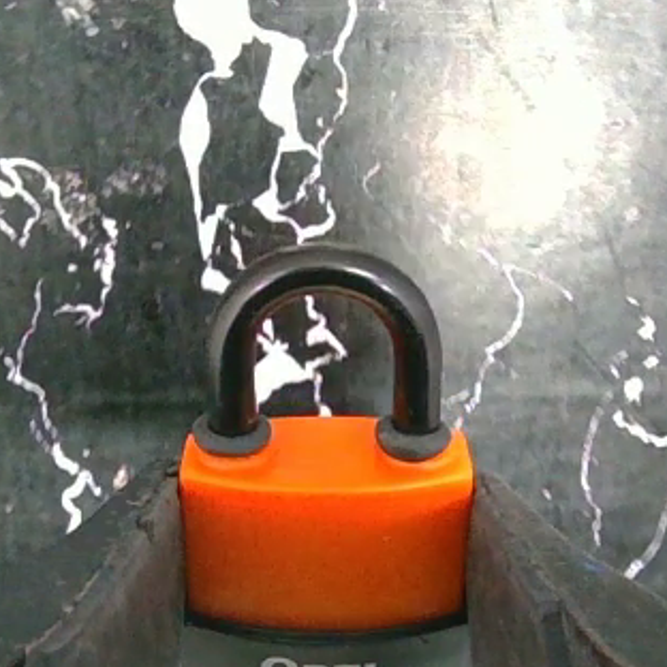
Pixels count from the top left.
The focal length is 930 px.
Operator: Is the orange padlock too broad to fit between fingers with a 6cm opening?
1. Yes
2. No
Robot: 2. No
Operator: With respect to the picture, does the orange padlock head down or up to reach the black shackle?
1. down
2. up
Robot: 2. up
